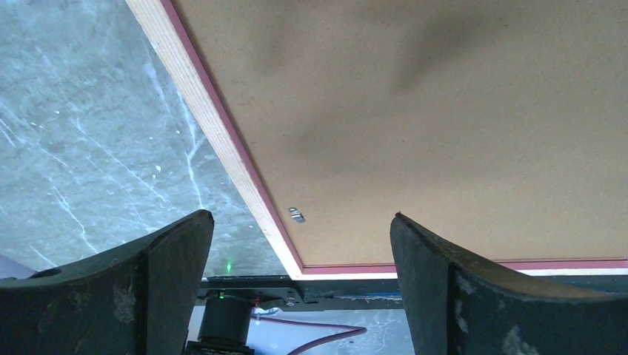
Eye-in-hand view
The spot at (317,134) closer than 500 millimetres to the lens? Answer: yes
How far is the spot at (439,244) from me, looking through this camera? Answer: about 101 millimetres
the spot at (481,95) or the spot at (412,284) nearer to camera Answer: the spot at (412,284)
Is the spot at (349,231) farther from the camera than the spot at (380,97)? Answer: yes
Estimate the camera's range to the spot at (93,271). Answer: about 75 millimetres
